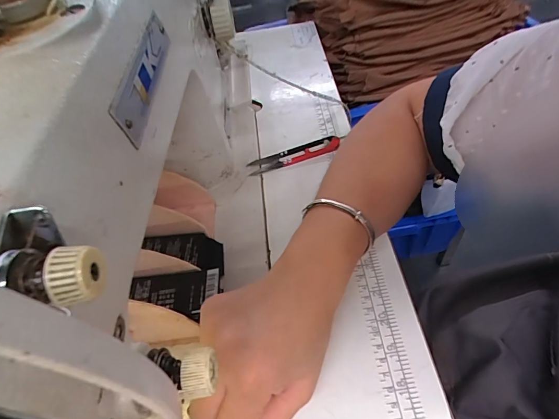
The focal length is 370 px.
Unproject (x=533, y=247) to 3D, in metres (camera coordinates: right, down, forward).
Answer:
(0.771, 0.117, 1.108)

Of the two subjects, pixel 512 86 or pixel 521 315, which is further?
pixel 521 315

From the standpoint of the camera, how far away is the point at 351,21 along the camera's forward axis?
0.572m

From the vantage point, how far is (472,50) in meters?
0.607

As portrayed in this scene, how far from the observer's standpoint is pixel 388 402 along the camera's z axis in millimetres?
256

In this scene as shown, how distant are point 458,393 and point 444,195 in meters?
0.449

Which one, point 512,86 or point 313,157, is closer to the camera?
point 512,86

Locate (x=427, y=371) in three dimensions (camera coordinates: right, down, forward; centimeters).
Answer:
(10.7, 11.7, 26.5)

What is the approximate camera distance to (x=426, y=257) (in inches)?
41.31

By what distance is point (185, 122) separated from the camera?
1.083 feet

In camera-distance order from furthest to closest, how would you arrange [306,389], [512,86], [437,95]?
[437,95] > [512,86] > [306,389]

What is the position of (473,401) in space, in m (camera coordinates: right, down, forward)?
(0.193, 0.191, 0.365)

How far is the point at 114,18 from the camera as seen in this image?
191mm

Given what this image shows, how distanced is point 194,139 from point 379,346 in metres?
0.241

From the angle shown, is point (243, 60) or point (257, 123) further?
point (257, 123)

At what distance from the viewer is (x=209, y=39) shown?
0.381 metres

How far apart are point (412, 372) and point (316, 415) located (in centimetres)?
7.5

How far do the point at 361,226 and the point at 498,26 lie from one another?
0.506 m

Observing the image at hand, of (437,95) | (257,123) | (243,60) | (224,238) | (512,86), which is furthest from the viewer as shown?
(257,123)

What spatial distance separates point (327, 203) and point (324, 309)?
0.088 meters

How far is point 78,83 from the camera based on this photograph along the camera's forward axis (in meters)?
0.153

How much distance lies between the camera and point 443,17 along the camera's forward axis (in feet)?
1.921

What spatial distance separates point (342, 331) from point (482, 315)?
9.18 inches
